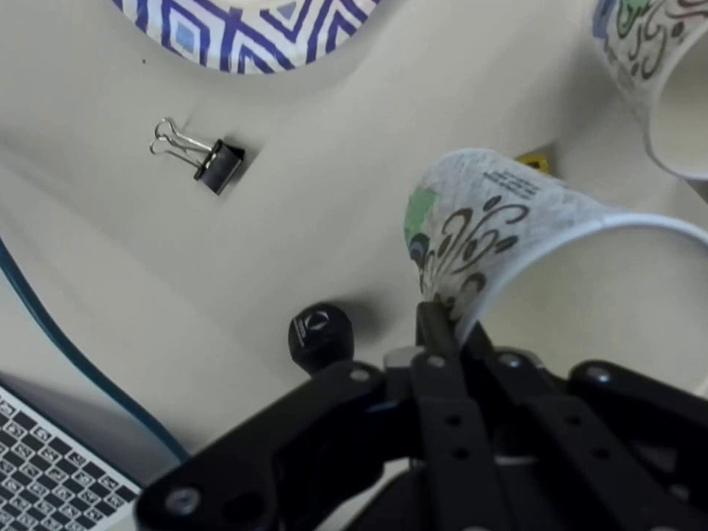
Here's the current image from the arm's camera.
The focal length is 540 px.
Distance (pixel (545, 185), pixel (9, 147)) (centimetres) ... 33.4
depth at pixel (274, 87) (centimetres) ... 33.0
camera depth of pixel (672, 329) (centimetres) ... 18.1
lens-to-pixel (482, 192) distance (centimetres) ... 17.9
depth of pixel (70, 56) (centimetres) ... 30.9
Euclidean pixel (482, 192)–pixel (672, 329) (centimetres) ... 7.8
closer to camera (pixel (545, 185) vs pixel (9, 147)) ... pixel (545, 185)
